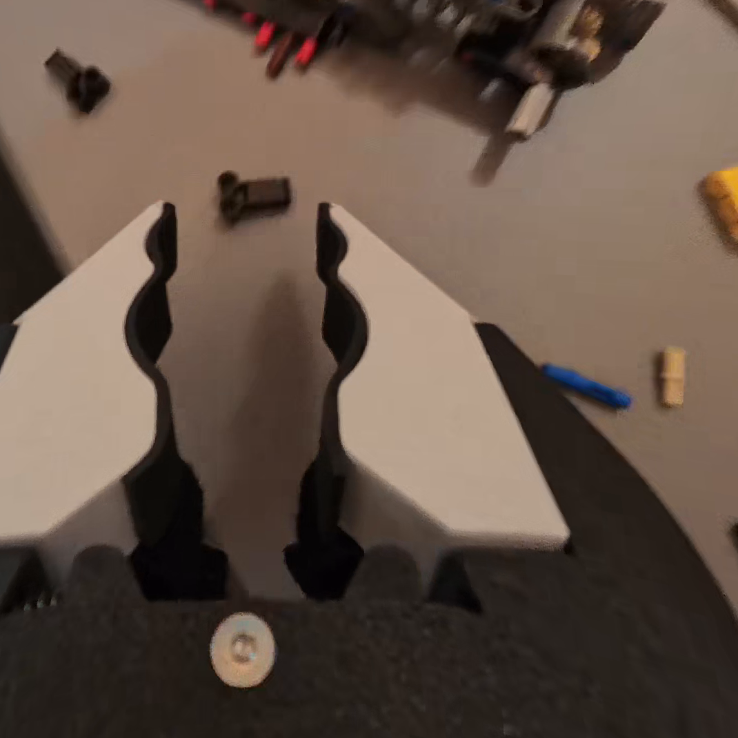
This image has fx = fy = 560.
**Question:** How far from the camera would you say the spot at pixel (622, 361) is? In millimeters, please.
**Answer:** It's about 187 millimeters away.

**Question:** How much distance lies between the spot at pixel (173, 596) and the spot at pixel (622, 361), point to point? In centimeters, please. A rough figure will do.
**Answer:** Around 15 centimeters.

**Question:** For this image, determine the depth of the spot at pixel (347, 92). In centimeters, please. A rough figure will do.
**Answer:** 18 centimeters from the camera.

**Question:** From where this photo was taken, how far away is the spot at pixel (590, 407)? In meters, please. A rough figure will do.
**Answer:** 0.19 meters.

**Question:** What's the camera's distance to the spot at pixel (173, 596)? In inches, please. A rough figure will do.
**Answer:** It's about 7 inches away.

